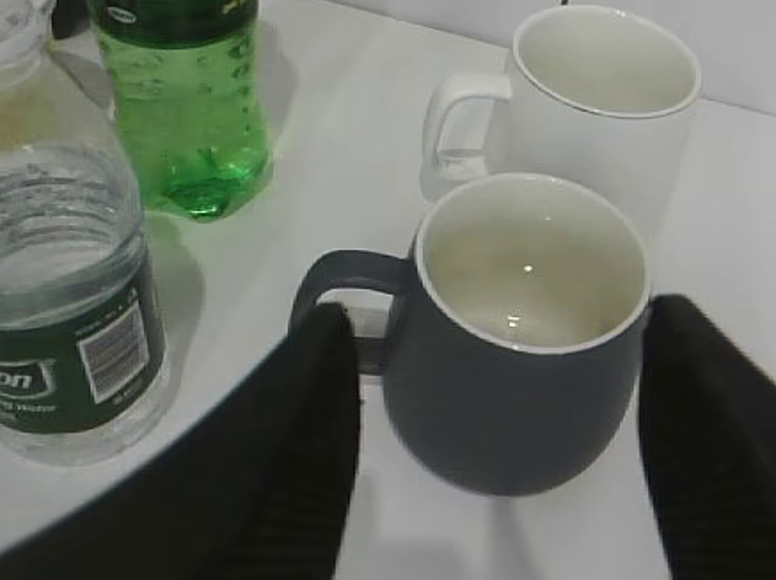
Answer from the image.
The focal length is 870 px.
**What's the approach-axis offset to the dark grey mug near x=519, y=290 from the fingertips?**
Close to 17.4 centimeters.

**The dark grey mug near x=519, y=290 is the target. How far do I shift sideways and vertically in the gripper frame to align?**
Move 0.8 centimeters to the right and 9.3 centimeters down.

